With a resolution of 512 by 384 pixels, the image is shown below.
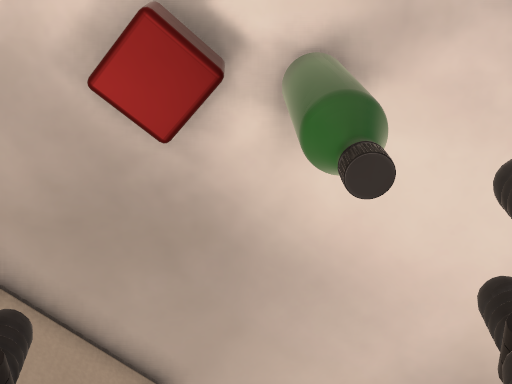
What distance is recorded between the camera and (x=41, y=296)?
58.5cm

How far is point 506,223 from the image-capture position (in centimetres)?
56.7

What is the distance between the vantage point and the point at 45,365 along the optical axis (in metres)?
0.535

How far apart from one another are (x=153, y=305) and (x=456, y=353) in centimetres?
42.0

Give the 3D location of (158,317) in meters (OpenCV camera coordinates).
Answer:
(-0.124, 0.160, 0.608)

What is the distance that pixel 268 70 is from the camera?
0.473 m

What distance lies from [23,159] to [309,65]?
1.030 ft

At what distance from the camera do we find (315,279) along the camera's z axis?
0.592m

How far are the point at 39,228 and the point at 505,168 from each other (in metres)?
0.523

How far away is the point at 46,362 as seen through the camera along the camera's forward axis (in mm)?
539

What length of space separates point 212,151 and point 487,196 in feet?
1.049

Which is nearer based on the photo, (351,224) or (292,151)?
(292,151)

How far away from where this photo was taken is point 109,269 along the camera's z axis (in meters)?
0.571

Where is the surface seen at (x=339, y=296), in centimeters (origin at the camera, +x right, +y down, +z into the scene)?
(10.6, 13.3, 60.6)

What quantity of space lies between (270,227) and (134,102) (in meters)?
0.219

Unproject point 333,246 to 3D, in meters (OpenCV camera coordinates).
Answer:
(0.093, 0.065, 0.571)

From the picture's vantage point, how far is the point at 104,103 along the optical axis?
0.480 meters

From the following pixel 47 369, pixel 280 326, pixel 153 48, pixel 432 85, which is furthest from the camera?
pixel 280 326

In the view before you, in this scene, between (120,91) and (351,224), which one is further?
(351,224)

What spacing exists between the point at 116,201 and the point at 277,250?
7.66 inches

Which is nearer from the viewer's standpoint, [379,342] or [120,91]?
[120,91]

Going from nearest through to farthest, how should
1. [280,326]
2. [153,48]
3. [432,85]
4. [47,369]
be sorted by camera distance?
[153,48] → [432,85] → [47,369] → [280,326]

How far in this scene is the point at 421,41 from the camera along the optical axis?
46.7cm
